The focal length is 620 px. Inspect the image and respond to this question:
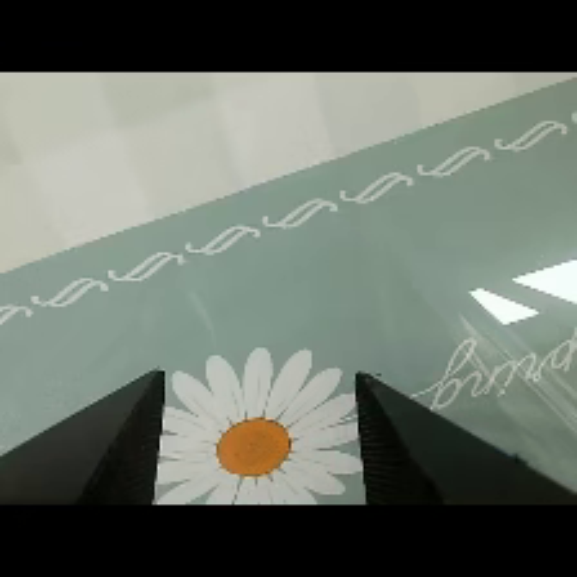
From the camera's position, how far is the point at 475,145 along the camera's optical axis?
0.265 metres

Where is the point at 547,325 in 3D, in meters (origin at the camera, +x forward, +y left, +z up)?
(0.313, -0.141, -0.014)

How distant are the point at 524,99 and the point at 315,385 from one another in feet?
0.522

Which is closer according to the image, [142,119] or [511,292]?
[142,119]

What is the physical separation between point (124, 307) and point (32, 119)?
0.086 meters

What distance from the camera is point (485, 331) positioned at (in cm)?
30.9

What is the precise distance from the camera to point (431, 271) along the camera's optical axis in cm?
28.9

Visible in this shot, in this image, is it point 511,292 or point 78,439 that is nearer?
point 78,439

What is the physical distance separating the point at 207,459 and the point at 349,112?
0.601 ft

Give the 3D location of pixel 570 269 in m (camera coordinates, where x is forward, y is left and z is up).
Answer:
(0.300, -0.147, 0.014)

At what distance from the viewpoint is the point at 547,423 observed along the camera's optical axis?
34.2 centimetres

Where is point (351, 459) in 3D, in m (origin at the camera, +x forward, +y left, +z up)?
(0.332, -0.044, -0.086)

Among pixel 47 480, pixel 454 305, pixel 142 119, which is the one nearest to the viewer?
pixel 47 480

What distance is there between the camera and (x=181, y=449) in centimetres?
31.1

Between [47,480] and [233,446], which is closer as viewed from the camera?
[47,480]

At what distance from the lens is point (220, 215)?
0.857 ft

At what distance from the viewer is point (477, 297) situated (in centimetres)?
29.9

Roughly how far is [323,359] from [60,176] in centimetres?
14.5

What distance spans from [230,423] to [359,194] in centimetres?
12.9

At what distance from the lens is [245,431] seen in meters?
0.313

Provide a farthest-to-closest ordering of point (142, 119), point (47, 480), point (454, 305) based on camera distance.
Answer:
1. point (454, 305)
2. point (142, 119)
3. point (47, 480)

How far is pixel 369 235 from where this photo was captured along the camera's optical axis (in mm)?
276

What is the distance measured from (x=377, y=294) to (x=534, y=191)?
0.084m
